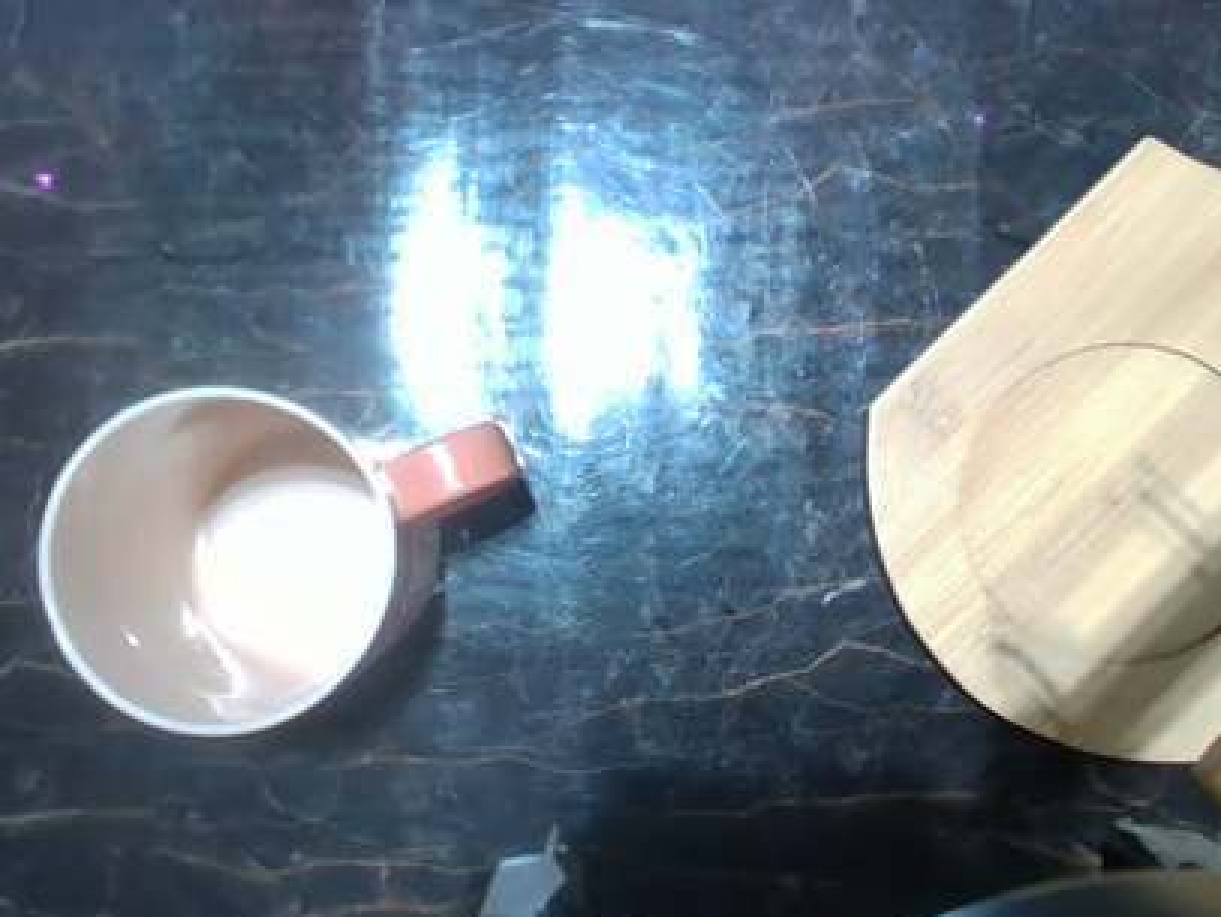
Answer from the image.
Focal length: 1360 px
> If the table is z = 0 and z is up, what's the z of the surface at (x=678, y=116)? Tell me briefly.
It's 0.0 cm up.
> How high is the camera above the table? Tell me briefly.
The camera is at 42.3 cm.
